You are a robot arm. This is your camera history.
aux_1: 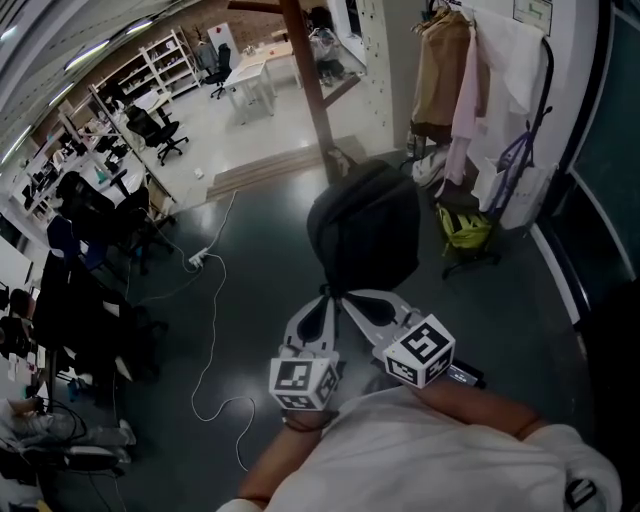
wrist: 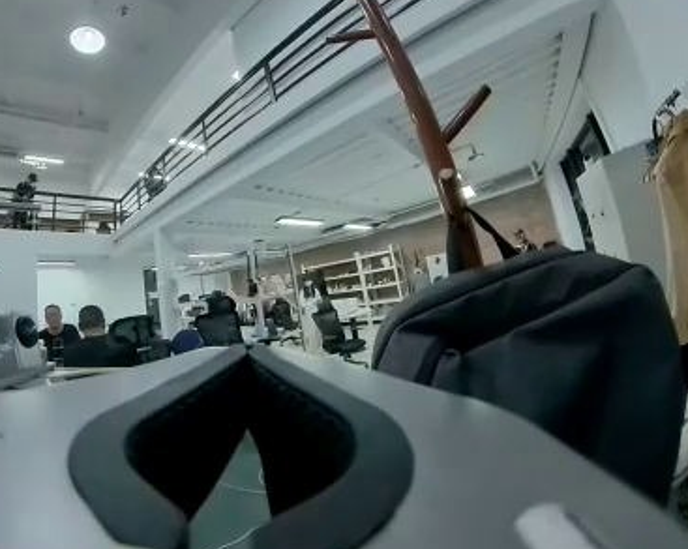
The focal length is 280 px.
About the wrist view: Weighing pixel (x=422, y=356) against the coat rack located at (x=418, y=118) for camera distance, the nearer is pixel (x=422, y=356).
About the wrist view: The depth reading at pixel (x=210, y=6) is 2.60 m.
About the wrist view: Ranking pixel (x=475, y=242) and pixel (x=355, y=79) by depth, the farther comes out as pixel (x=355, y=79).
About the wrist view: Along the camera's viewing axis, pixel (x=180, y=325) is 3.64 m out.
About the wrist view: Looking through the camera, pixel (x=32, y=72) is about 2.00 m away.
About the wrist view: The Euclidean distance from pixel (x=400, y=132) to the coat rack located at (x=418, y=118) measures 2.89 m.
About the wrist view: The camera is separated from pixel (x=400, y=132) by 2.89 m.
